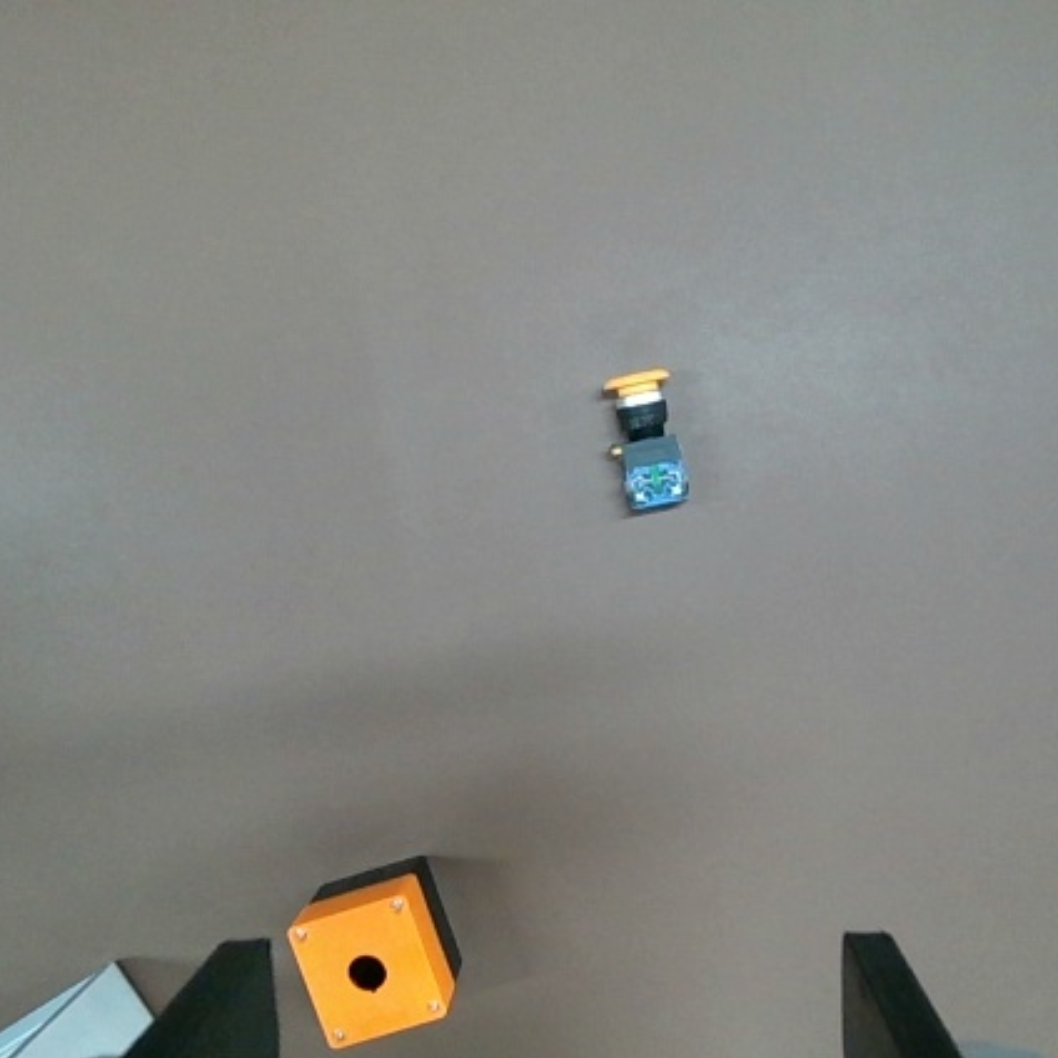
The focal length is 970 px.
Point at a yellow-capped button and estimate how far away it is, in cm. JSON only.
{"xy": [647, 447], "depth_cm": 55.0}
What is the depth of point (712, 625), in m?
0.591
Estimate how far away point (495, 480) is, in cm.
58.0
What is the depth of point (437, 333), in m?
0.569
